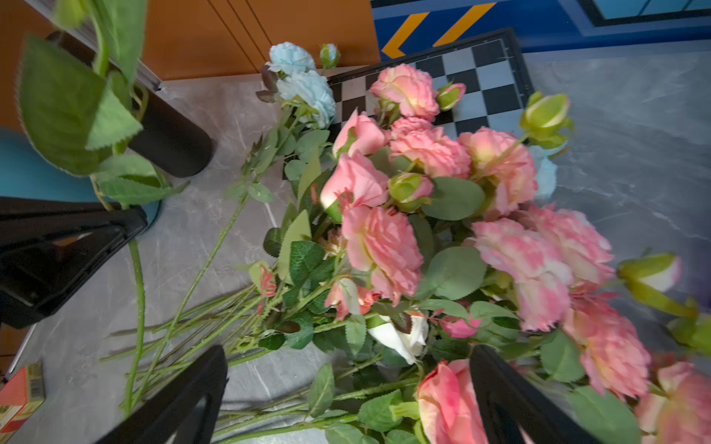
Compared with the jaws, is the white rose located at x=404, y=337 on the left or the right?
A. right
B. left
A.
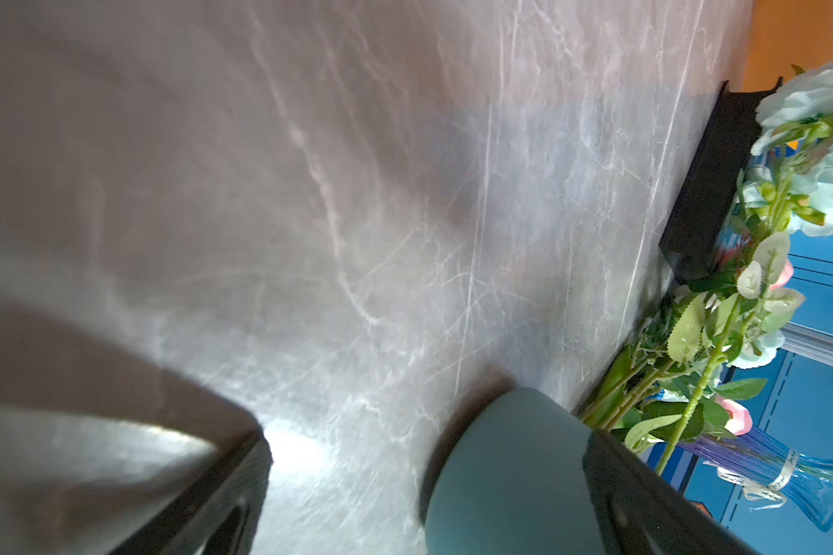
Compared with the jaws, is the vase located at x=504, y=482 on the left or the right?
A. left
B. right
B.
